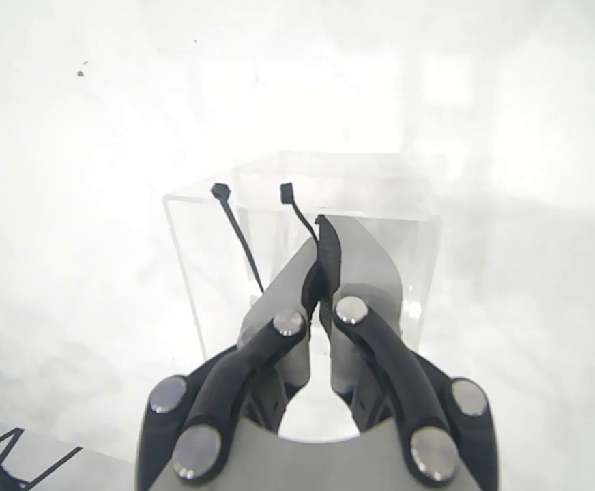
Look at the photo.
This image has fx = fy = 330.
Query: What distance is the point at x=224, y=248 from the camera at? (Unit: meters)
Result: 0.166 m
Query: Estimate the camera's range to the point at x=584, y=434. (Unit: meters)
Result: 0.139 m
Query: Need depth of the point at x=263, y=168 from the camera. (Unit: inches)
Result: 5.4 in
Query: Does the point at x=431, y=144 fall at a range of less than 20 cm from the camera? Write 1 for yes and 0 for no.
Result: 1
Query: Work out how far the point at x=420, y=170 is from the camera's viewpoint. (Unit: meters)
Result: 0.116 m
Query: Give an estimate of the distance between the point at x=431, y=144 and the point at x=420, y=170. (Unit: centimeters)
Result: 1.0 cm
